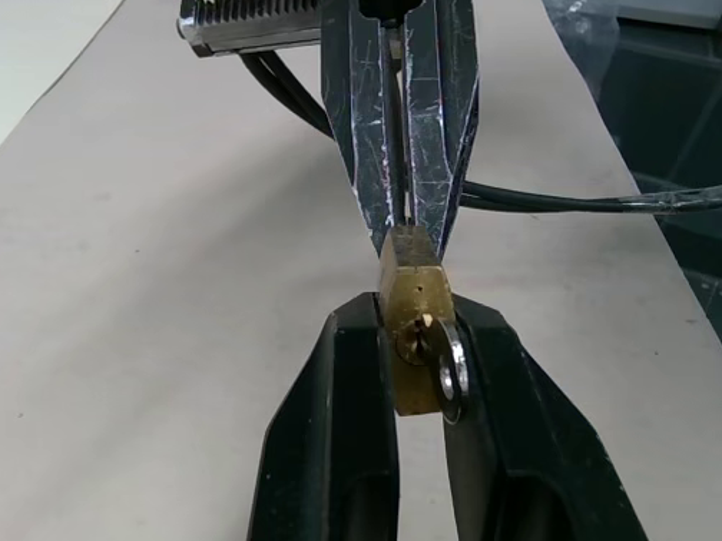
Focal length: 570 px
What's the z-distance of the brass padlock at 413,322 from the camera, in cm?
I'd say 8.5 centimetres.
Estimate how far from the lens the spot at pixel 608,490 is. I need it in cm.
Around 6.2 centimetres.
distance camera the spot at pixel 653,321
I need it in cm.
Maybe 25.5 centimetres.
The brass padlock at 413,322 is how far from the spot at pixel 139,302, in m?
0.197 metres or so.
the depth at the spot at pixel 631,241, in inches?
Somewhere near 11.5 inches.
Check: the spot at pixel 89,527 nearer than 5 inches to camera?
No
